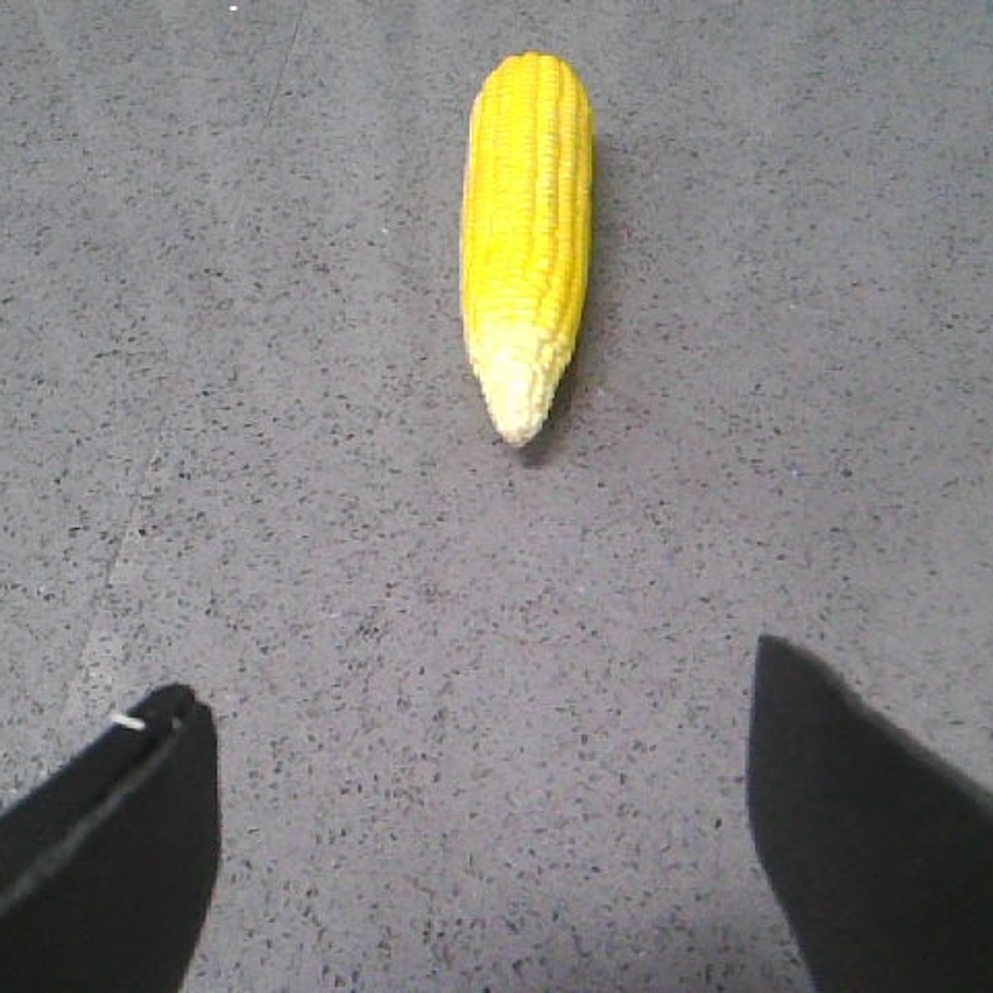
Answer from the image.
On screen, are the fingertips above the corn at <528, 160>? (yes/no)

No.

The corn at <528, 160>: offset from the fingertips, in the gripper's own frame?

Right 0.6 in, up 1.8 in, forward 11.5 in.

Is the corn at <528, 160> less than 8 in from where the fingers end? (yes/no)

No.

